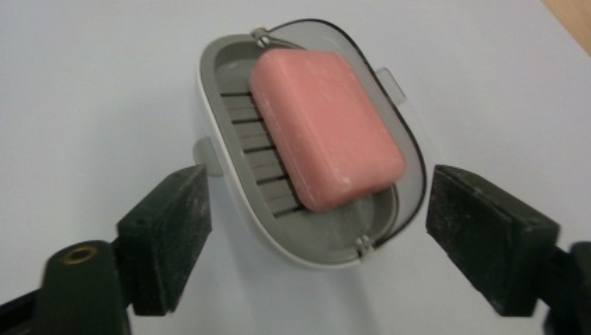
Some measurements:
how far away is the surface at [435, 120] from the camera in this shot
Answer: 0.200 m.
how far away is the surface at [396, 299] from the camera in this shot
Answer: 0.161 m.
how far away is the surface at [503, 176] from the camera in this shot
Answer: 0.187 m.
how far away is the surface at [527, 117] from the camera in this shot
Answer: 0.201 m.
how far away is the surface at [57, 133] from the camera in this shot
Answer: 0.195 m.
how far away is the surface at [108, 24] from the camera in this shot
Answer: 0.229 m.
